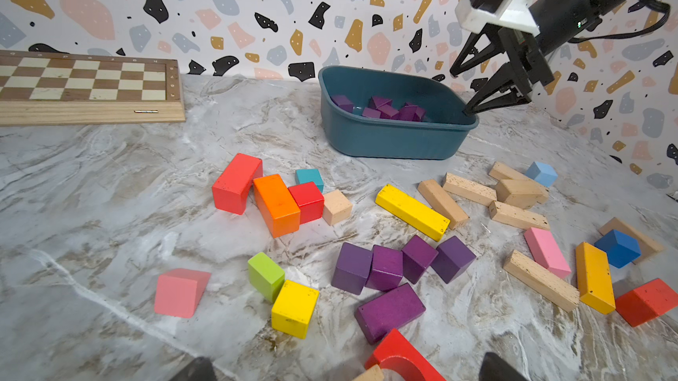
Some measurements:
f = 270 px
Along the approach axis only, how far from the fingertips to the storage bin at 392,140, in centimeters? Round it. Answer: Estimated 32 centimeters.
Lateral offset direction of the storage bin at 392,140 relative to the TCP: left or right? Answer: It's right for the storage bin at 392,140.
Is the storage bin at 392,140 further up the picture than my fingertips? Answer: Yes.
